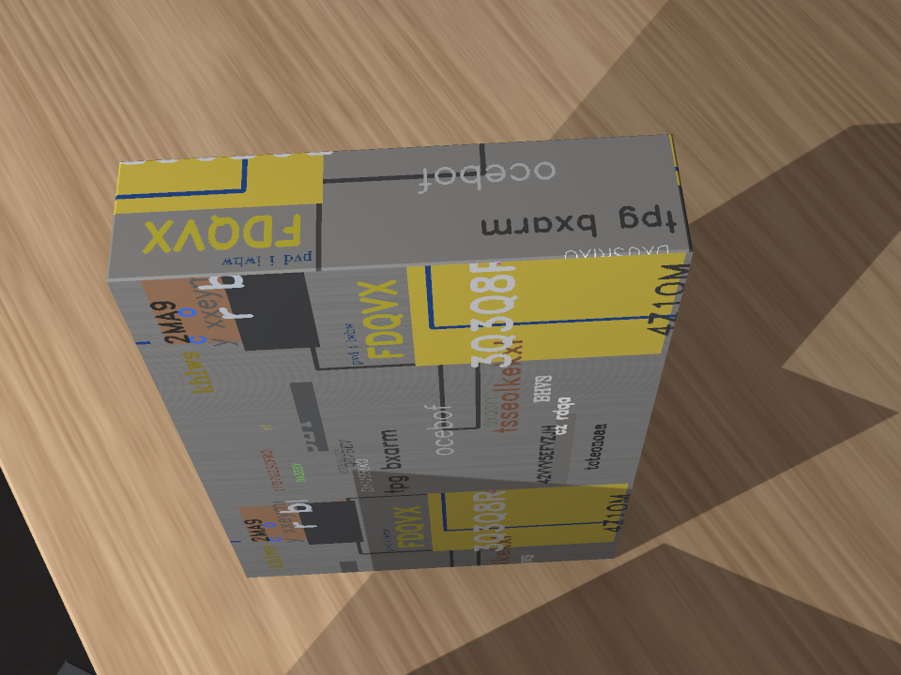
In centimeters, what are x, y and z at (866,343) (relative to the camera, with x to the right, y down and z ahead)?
(24.4, 0.4, 73.5)

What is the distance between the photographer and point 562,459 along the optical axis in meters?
0.558

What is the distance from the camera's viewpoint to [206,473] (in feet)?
1.814

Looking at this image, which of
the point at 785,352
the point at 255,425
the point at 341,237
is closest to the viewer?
the point at 341,237

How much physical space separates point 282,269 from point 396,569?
0.292 meters

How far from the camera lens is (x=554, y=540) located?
2.110 ft

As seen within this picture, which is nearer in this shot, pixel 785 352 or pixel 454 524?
pixel 454 524

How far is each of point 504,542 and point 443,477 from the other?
9.0 cm

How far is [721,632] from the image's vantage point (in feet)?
2.131

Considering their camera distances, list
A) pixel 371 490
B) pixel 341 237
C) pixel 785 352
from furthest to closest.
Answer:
pixel 785 352, pixel 371 490, pixel 341 237

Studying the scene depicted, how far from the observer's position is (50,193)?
0.803m

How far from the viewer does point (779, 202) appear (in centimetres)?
78.8

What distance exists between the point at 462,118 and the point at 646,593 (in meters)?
0.340

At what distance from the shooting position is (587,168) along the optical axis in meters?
0.437

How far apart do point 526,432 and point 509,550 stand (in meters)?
0.140

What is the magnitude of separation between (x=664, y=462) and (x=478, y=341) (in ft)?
0.880

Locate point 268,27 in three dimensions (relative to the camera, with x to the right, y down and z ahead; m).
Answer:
(-0.127, -0.216, 0.873)

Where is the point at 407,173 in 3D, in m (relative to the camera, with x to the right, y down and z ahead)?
(-0.015, -0.057, 0.437)

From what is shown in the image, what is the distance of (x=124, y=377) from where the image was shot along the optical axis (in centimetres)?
73.4

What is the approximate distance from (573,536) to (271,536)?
15.3cm

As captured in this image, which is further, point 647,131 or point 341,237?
point 647,131

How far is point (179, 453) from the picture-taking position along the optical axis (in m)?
0.708

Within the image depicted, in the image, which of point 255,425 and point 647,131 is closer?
point 255,425
